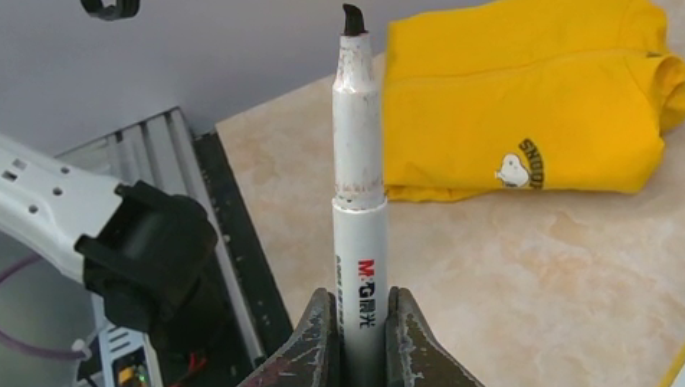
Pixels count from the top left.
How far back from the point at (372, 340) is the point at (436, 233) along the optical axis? 42.2 cm
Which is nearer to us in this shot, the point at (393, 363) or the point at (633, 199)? the point at (393, 363)
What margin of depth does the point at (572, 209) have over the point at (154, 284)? 11.4 cm
